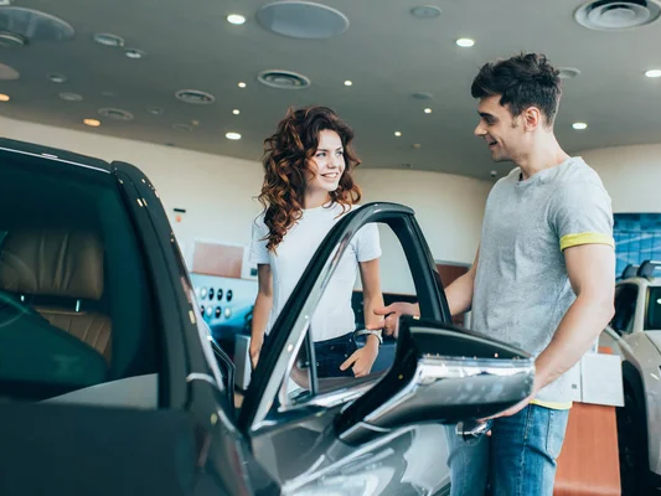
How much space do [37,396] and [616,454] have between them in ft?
10.7

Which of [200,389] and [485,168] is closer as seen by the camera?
[200,389]

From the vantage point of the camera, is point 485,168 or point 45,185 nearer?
point 45,185

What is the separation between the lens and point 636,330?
15.3 ft

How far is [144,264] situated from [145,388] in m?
0.23

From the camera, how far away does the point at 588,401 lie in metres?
3.36

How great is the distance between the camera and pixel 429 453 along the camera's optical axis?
1100mm

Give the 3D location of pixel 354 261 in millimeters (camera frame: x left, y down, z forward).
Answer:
(-71, 39, 2108)

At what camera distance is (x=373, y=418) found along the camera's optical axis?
852 millimetres

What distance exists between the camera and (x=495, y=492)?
173cm

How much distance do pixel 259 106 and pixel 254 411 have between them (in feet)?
35.3

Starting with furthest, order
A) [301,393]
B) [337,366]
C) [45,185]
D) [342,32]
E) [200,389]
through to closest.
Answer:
[342,32], [337,366], [45,185], [301,393], [200,389]

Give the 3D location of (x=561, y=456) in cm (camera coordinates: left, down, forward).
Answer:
(-114, 104, 346)

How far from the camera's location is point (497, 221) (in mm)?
1924

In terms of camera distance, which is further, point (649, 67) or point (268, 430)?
point (649, 67)

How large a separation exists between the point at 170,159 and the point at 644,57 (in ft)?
33.8

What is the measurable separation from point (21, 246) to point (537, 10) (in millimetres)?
6724

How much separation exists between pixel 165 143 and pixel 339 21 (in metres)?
8.31

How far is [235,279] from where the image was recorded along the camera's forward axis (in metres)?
7.64

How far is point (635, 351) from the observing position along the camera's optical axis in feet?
14.3

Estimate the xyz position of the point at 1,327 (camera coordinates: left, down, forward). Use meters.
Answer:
(0.48, 0.12, 1.02)

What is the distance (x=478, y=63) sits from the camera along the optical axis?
28.2ft

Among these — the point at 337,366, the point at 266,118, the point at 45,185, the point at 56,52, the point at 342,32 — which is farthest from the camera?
the point at 266,118
